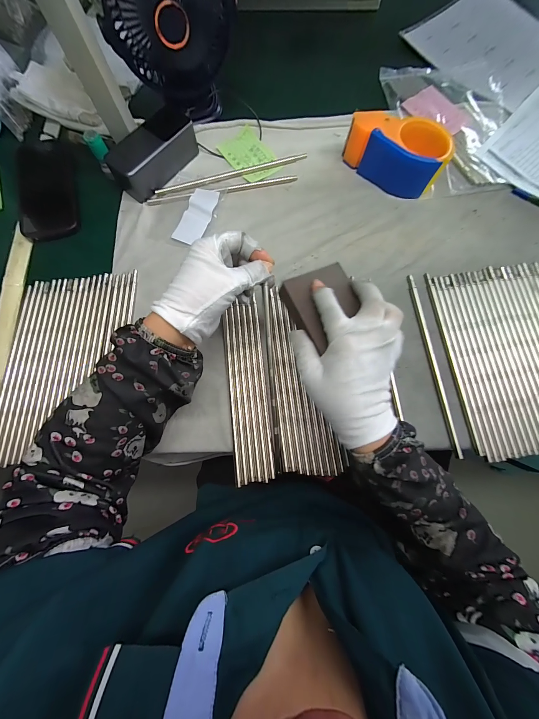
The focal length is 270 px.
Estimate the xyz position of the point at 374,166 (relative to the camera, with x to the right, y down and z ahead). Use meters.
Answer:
(0.156, -0.285, 0.402)

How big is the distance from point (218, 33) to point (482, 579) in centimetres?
68.2

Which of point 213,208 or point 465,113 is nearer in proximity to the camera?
point 213,208

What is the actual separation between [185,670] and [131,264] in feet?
1.353

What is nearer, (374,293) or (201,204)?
(374,293)

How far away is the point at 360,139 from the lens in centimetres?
38.6

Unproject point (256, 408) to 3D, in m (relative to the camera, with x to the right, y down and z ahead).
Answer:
(-0.016, 0.059, 0.332)

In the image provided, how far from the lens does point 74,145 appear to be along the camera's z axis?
1.458 ft

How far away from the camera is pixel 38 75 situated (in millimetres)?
450

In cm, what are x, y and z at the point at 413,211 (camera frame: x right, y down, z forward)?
(21.4, -22.0, 40.5)

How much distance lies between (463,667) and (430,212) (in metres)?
0.484

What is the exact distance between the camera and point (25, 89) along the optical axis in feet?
1.403

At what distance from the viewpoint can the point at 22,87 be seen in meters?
0.425

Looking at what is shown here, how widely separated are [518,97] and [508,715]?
29.71 inches

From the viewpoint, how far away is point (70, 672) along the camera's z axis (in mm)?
142

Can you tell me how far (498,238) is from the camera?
39.6cm

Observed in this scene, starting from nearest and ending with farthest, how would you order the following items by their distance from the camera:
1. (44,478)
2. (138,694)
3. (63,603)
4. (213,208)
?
(138,694) < (63,603) < (44,478) < (213,208)

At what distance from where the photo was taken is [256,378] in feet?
1.117

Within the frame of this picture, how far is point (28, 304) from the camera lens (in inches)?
14.79

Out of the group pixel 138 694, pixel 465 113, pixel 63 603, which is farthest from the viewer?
pixel 465 113

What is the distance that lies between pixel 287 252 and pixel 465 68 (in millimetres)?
488

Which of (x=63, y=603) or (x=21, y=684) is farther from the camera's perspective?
(x=63, y=603)

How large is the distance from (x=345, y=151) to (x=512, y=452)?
47.1cm
